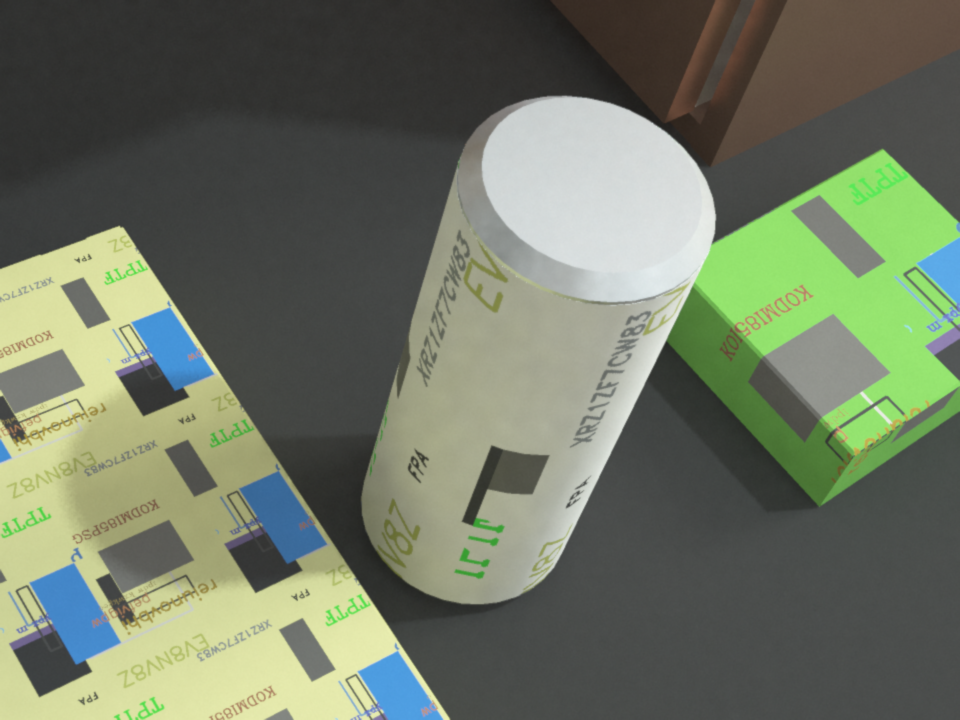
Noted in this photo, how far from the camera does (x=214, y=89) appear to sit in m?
0.541

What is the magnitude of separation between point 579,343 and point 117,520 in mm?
122

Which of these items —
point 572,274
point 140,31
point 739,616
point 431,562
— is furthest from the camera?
point 140,31

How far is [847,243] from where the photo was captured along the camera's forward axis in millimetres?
520

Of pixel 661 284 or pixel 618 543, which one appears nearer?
pixel 661 284

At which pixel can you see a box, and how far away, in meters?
(833,324), 0.502 meters

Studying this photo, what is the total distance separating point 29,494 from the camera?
41.9 cm

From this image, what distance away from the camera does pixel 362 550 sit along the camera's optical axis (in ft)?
1.520

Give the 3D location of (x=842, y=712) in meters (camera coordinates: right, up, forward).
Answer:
(0.091, -0.088, 0.465)

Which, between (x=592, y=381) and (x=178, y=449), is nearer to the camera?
(x=592, y=381)

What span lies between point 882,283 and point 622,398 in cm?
14.9

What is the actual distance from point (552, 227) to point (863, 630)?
0.176 m

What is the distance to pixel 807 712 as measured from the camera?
46.3 cm

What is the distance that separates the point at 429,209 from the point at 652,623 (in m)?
0.139

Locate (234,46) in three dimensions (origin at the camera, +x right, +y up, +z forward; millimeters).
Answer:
(-73, 93, 552)

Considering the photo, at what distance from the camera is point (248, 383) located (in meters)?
0.485

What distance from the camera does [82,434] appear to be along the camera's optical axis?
43.1cm

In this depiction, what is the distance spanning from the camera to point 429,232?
0.527 m
